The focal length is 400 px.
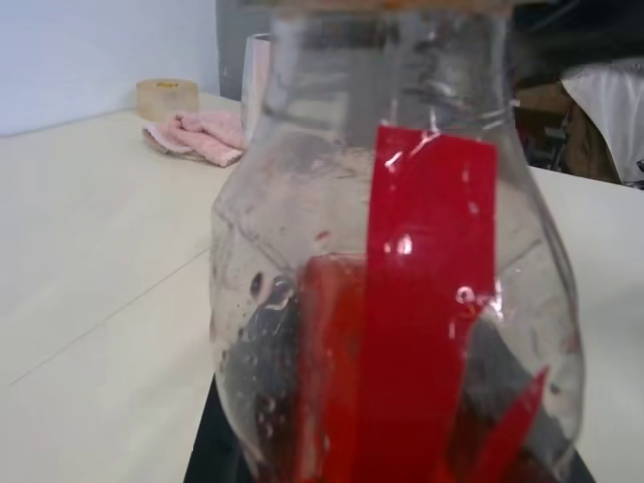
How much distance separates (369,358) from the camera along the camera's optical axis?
0.064 meters

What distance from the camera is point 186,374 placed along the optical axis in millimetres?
246

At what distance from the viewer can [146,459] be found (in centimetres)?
20.1

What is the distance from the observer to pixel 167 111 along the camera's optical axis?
64.1 centimetres

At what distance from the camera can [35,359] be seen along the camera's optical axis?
24.6cm

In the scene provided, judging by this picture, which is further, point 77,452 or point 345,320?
point 77,452

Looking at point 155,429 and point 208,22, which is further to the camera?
point 208,22

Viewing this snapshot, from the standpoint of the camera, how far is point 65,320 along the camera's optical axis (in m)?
0.274

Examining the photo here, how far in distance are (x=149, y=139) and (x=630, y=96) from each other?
1.353 meters

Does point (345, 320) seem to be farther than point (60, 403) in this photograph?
No

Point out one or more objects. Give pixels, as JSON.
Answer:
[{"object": "clear wall", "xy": [337, 216]}]

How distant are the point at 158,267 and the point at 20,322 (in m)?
0.100

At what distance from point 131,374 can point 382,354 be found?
0.744ft

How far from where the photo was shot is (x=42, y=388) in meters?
0.230

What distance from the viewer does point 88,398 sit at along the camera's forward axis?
226mm

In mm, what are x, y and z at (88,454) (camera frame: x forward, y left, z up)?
(200, 119, -107)

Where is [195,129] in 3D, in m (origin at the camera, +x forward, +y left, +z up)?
(0.520, 0.165, 0.151)

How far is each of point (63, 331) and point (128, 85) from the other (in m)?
0.550
